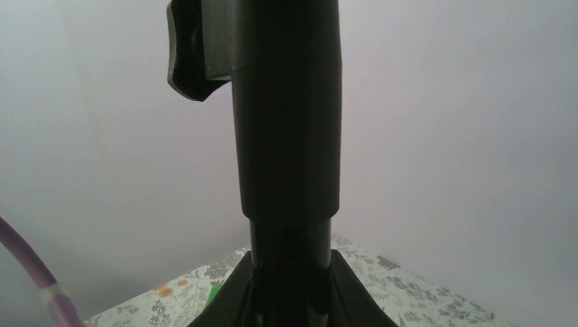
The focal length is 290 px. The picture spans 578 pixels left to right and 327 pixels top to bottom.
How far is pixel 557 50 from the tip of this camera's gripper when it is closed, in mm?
434

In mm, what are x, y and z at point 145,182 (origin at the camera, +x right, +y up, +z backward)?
(-323, -37, -651)

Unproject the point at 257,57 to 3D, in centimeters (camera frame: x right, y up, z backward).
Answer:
(-0.7, 2.3, -6.3)

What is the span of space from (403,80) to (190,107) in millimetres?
462

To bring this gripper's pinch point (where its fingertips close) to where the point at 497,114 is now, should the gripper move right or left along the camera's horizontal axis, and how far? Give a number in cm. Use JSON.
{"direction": "right", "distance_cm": 29.1}

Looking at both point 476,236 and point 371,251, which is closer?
point 476,236

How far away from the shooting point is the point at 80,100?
554mm

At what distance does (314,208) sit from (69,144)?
651mm

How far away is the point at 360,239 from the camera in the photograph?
718 millimetres

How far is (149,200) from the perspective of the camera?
2.176ft

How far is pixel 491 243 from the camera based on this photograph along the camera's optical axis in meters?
0.465

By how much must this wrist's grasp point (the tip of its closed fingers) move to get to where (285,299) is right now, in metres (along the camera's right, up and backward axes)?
(-0.003, 0.000, 0.020)

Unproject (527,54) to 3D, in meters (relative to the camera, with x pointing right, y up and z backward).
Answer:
(0.299, 0.140, -0.365)

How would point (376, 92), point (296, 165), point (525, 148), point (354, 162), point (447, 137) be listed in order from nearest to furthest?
point (296, 165), point (525, 148), point (447, 137), point (376, 92), point (354, 162)

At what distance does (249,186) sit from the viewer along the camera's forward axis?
0.071 metres

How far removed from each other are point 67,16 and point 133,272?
0.539 metres

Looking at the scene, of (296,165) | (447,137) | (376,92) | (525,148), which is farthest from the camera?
(376,92)

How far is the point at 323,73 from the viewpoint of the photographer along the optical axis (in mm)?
64

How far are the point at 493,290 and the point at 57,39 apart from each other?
2.864 feet

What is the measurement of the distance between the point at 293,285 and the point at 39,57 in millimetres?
657

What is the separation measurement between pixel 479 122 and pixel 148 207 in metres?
0.668

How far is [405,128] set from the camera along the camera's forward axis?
1.753 feet

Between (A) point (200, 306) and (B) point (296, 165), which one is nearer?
(B) point (296, 165)

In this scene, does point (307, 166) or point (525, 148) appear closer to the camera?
point (307, 166)

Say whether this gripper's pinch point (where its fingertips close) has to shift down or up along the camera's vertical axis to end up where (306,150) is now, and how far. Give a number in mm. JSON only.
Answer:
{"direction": "up", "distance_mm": 37}

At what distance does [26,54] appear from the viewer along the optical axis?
1.636 ft

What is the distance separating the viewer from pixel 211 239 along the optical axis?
30.44 inches
